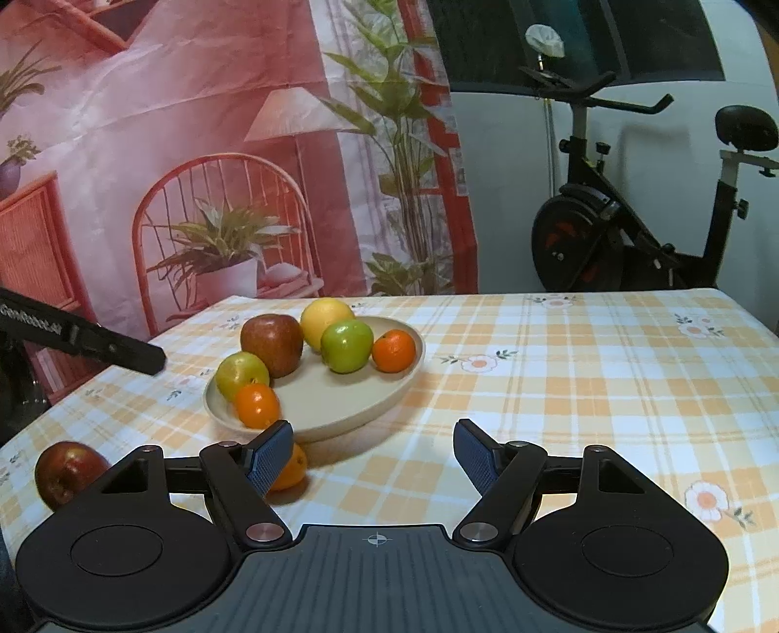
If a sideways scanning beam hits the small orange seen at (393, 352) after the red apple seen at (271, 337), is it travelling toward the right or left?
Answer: right
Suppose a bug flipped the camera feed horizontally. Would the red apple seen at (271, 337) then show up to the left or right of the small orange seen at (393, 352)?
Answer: right
